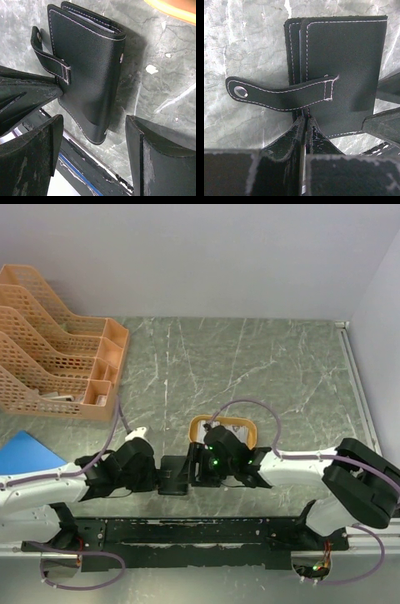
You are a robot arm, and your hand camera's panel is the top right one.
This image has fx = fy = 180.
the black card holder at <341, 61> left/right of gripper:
right
